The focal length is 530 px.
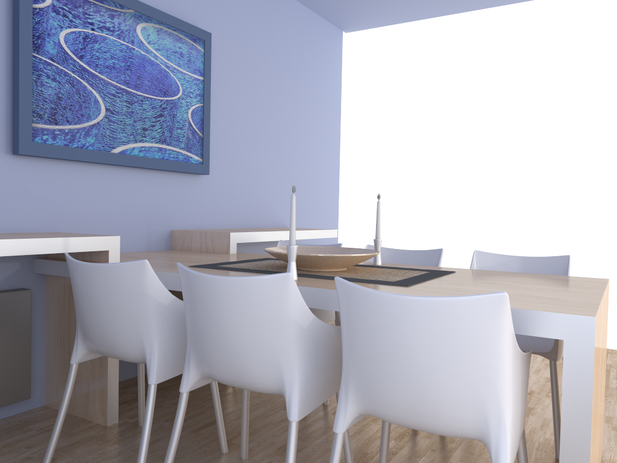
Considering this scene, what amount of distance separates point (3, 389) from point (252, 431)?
1106 millimetres

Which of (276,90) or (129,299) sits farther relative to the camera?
(276,90)

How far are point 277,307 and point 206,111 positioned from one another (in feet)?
7.22

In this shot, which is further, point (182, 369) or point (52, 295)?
point (52, 295)

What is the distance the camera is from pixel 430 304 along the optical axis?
123cm

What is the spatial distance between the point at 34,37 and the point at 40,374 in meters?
1.57

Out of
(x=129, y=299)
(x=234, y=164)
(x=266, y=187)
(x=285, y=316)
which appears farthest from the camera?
(x=266, y=187)

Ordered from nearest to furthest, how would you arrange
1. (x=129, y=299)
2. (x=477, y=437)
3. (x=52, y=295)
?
(x=477, y=437) → (x=129, y=299) → (x=52, y=295)

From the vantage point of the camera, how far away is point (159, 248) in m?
3.20

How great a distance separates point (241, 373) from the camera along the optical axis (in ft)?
5.23

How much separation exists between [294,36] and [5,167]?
268 centimetres

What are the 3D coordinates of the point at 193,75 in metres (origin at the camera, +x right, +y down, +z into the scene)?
(-0.71, -0.96, 3.29)

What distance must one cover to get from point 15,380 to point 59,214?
793 mm

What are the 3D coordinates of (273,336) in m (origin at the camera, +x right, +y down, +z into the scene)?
(-0.10, 0.30, 1.53)

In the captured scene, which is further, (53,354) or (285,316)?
(53,354)

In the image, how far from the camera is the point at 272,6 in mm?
4090

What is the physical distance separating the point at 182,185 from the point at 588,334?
2.56 m

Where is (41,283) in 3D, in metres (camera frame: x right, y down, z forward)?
(-1.28, 0.25, 2.56)

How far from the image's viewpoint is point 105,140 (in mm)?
2756

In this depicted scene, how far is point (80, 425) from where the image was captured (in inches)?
93.1

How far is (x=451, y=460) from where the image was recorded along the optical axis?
2.10 meters

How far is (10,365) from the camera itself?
2.36m

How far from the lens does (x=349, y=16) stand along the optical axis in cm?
470
